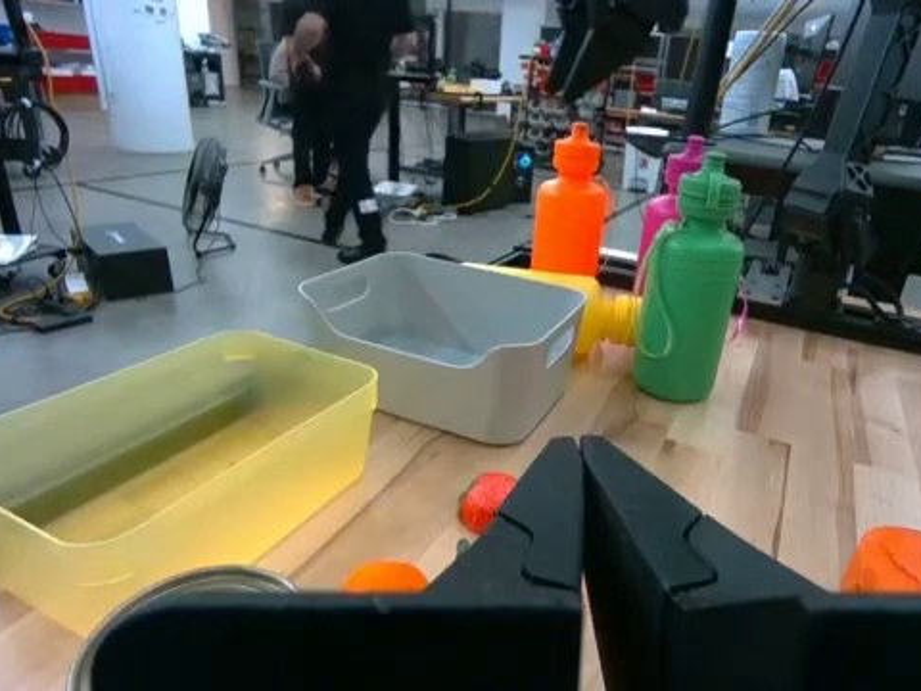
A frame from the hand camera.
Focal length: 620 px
If an object at the centre and the shallow yellow translucent plastic bin at (144,478) were listed from right to left, would the shallow yellow translucent plastic bin at (144,478) be listed before or after the centre object?
=> After
To blur out the green plastic squeeze bottle at (695,269) for privacy, which half of the image should I blur, right or left?
=> Right
